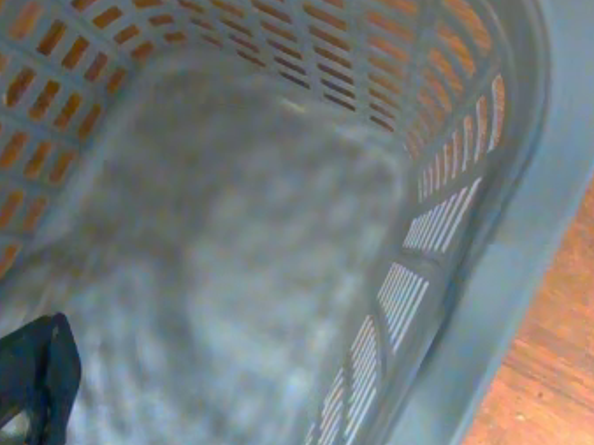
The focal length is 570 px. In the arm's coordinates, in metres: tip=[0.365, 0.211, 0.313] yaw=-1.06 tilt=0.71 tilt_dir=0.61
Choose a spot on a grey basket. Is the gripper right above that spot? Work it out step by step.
Grey basket: at (570, 87)
Going straight down, the gripper lands at: (399, 298)
Gap right in the image: about 0.049 m
Gap up in the image: about 0.057 m
Image right, in the arm's axes = (cos(yaw), sin(yaw)) = (cos(-1.06), sin(-1.06)) = (0.489, -0.872)
Image up, in the arm's axes = (-sin(yaw), cos(yaw)) = (0.872, 0.489)
Move = gap right * image right + gap up * image up = 0.049 * (0.489, -0.872) + 0.057 * (0.872, 0.489) = (0.074, -0.015) m
New position = tip + move = (0.365, 0.211) + (0.074, -0.015) = (0.439, 0.196) m
Length of the move = sqrt(0.074^2 + (-0.015)^2) = 0.076 m
Lined up (within 0.02 m)? 0.076 >= 0.02, so no
